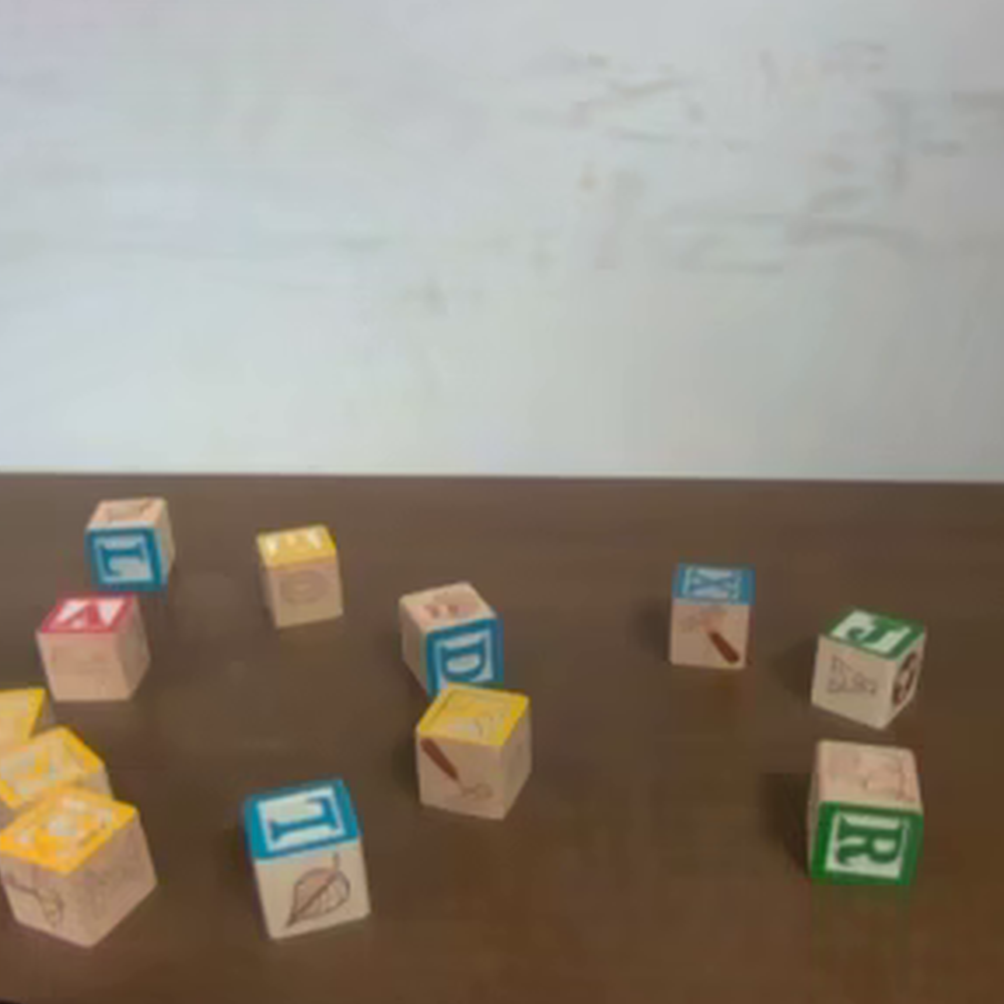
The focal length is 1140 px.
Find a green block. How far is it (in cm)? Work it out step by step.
Location: (865, 844)
Edge pixels: (815, 839), (919, 851)
Apparent size = sqrt((919 - 815)^2 + (851 - 839)^2) = 105 px
Actual size: about 3.1 cm
Distance from the camera = focal length * actual size / apparent size = 1140 * 3.1 / 105 = 33.7 cm
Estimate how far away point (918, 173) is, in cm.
54.7
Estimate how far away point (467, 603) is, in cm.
43.8
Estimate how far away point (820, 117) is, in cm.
53.5
